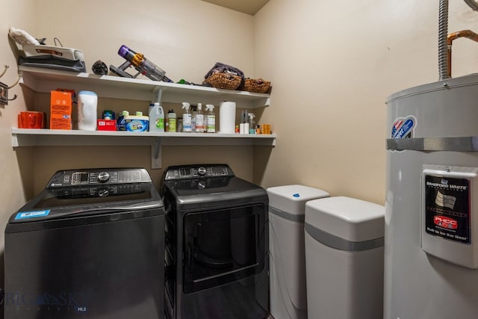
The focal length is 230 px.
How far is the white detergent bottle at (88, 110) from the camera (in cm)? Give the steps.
Endpoints: (87, 90), (87, 130)
Actual size ≈ 26.3 cm
Apparent size = 130 - 90 = 40 px
Distance = focal length * actual size / apparent size = 230 * 26.3 / 40 = 151.2 cm
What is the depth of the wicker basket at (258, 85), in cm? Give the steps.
Endpoints: (243, 84), (271, 87)
Actual size ≈ 25.7 cm
Apparent size = sqrt((271 - 243)^2 + (87 - 84)^2) = 28 px
Distance = focal length * actual size / apparent size = 230 * 25.7 / 28 = 211.1 cm
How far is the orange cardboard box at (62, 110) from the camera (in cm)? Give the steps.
Endpoints: (61, 90), (60, 129)
Actual size ≈ 24.5 cm
Apparent size = sqrt((61 - 60)^2 + (129 - 90)^2) = 39 px
Distance = focal length * actual size / apparent size = 230 * 24.5 / 39 = 144.5 cm
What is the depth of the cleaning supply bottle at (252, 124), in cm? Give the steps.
Endpoints: (251, 113), (252, 134)
Actual size ≈ 20.7 cm
Apparent size = sqrt((252 - 251)^2 + (134 - 113)^2) = 21 px
Distance = focal length * actual size / apparent size = 230 * 20.7 / 21 = 226.7 cm
